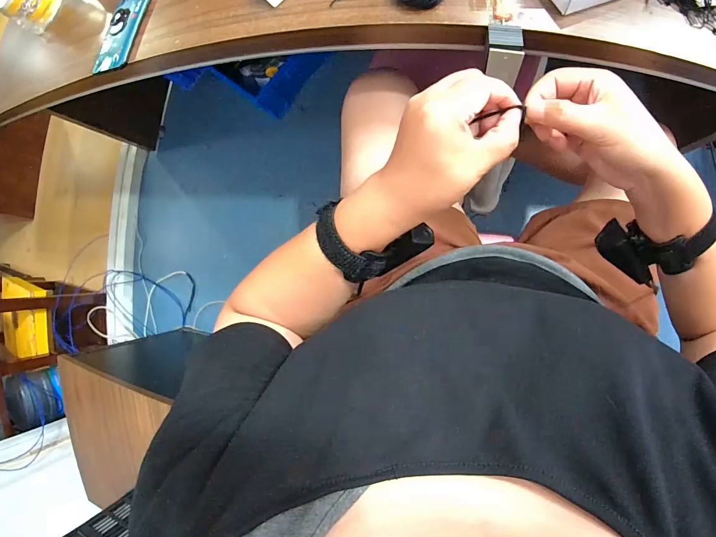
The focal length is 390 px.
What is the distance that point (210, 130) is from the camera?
111.5 cm

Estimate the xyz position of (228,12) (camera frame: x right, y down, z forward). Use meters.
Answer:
(-0.158, -0.284, 0.355)

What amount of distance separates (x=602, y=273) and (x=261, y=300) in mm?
399

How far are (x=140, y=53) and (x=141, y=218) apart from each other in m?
1.010

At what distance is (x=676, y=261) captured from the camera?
0.231 metres

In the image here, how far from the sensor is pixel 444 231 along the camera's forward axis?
50.3cm

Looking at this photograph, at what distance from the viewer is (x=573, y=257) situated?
1.443 feet

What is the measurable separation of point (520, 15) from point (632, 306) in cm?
37.0

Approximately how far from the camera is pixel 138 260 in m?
1.265

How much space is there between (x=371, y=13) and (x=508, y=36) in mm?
137

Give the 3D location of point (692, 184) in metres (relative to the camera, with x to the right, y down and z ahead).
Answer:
(0.245, -0.057, 0.201)

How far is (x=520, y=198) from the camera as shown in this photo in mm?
984

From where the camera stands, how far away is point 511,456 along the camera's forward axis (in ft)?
0.543

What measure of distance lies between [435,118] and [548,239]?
354 millimetres

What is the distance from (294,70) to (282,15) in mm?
691

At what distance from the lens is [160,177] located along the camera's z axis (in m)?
1.234

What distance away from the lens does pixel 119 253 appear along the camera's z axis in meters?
1.244

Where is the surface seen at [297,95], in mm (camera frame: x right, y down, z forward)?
(-180, -477, 999)
